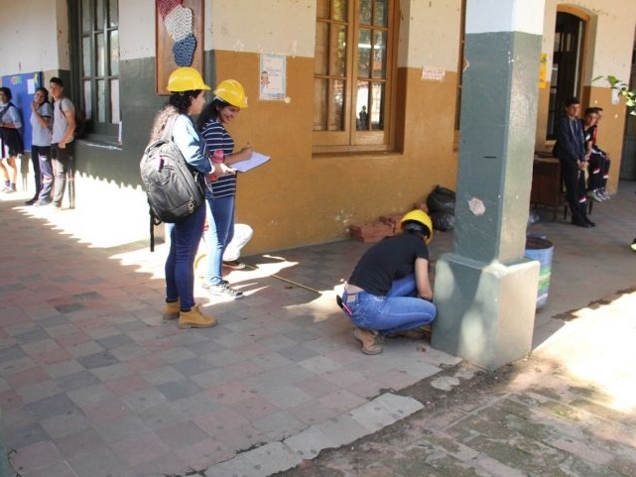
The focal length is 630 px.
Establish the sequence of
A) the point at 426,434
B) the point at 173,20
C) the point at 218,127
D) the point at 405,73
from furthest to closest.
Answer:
1. the point at 405,73
2. the point at 173,20
3. the point at 218,127
4. the point at 426,434

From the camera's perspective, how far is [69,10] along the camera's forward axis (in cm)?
882

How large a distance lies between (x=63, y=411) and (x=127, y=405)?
1.09ft

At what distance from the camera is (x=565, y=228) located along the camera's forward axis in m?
8.78

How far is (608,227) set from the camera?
29.2ft

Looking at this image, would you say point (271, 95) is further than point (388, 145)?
No

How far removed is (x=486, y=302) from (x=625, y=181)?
37.2 ft

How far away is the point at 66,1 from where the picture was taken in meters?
8.79

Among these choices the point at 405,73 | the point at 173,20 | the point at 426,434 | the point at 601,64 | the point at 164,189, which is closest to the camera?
the point at 426,434

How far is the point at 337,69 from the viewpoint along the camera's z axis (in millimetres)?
7467

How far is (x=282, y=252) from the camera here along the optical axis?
6840mm

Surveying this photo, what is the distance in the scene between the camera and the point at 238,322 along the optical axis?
15.6 feet

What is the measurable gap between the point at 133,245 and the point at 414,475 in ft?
15.9

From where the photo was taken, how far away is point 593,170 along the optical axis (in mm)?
9572

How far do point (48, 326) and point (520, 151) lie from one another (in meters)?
3.52

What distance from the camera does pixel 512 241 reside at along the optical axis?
4.06 m

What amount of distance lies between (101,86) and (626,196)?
930 centimetres

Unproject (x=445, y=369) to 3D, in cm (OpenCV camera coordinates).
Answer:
(82, 85, 405)

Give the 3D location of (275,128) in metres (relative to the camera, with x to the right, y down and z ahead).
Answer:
(-0.45, -1.15, 6.55)

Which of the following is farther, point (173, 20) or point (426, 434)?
point (173, 20)

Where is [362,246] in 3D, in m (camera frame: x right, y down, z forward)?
(0.52, 0.09, 7.29)

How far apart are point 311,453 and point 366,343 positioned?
1283 mm

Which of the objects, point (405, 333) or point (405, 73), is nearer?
point (405, 333)
